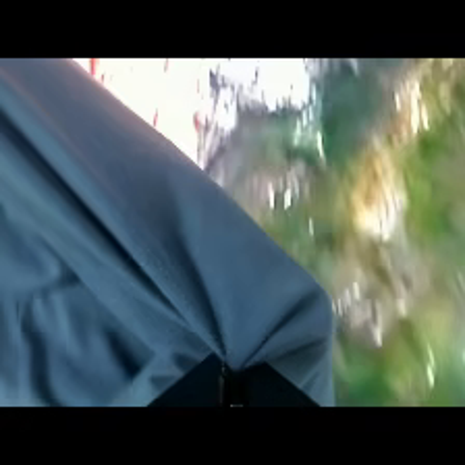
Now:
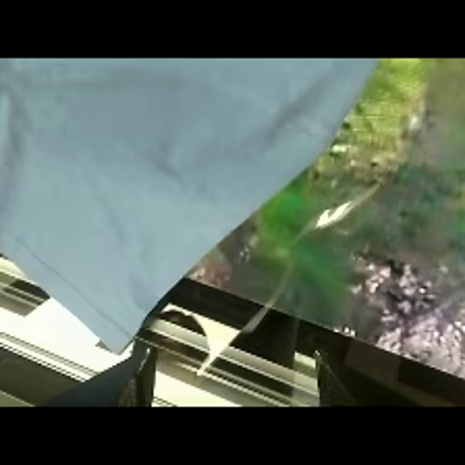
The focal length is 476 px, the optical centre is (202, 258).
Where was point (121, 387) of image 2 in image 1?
on the gripper
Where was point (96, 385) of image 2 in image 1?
on the gripper
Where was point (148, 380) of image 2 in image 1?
on the gripper
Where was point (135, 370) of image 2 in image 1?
on the gripper
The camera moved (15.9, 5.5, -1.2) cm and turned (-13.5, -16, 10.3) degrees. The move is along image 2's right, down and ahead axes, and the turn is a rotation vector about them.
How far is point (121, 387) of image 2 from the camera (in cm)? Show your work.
Match in image 1: it moves with the camera, so can't triangulate
Depth ≈ 15.3 cm
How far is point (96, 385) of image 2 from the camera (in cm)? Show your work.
Match in image 1: it moves with the camera, so can't triangulate
Depth ≈ 15.0 cm
